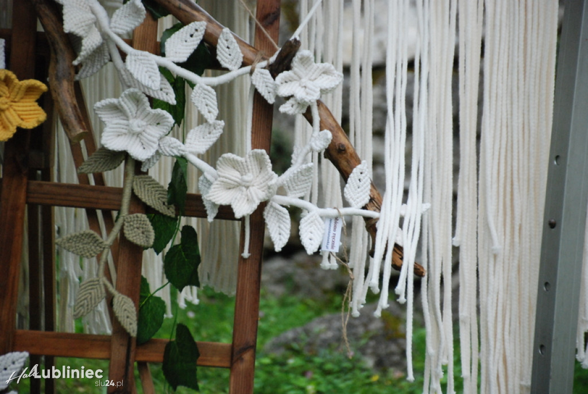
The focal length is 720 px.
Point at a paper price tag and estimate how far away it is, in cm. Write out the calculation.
Position in the image: (332, 234)
Opposite edges: (329, 251), (335, 217)
Size in pixels = sqrt((335 - 329)^2 + (251 - 217)^2) = 35 px
True size: about 4.4 cm
Depth = focal length * true size / size in pixels = 720 * 4.4 / 35 = 90.5 cm
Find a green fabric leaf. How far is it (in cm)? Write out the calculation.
Position in the image: (149, 313)
Opposite edges: (146, 279), (146, 342)
Size in pixels = 342 - 279 = 63 px
True size: about 8.3 cm
Depth = focal length * true size / size in pixels = 720 * 8.3 / 63 = 94.9 cm
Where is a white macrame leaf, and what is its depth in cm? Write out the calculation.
Position in the image: (153, 93)
Opposite edges: (119, 74), (175, 97)
Size in pixels = sqrt((175 - 119)^2 + (97 - 74)^2) = 61 px
True size: about 7.8 cm
Depth = focal length * true size / size in pixels = 720 * 7.8 / 61 = 92.1 cm
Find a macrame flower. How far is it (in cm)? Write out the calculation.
Position in the image: (132, 124)
Opposite edges: (96, 103), (158, 140)
Size in pixels = sqrt((158 - 96)^2 + (140 - 103)^2) = 72 px
True size: about 9.2 cm
Depth = focal length * true size / size in pixels = 720 * 9.2 / 72 = 92.0 cm
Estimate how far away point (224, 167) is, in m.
0.915
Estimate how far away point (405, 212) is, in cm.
95.6
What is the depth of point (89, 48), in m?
0.896
